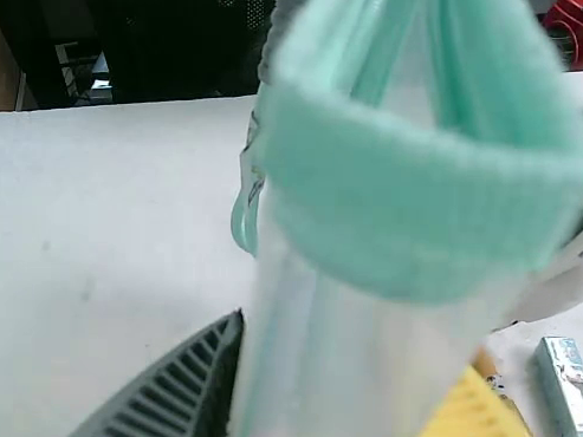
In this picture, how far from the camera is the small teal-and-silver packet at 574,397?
~9.6 inches
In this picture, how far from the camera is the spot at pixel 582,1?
~58.5 inches
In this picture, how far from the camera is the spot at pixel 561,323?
~11.6 inches
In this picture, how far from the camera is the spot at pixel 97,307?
~11.4 inches
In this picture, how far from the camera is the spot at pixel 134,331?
~11.0 inches
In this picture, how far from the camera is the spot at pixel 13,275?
~12.0 inches
